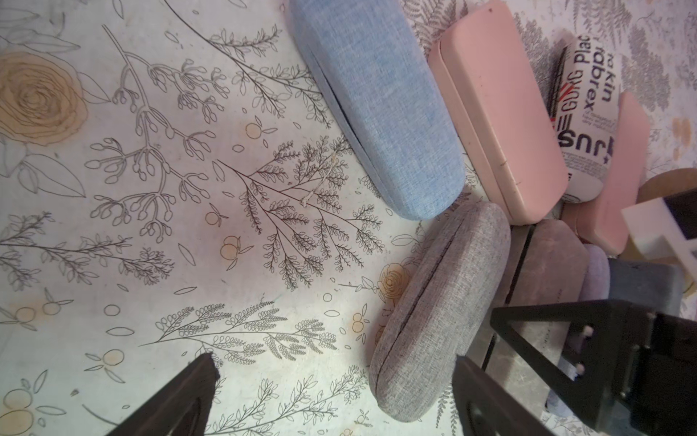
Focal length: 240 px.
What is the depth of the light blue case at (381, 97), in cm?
14.6
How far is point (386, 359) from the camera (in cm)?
15.7
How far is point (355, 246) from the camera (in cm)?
17.6
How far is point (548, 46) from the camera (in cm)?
25.4
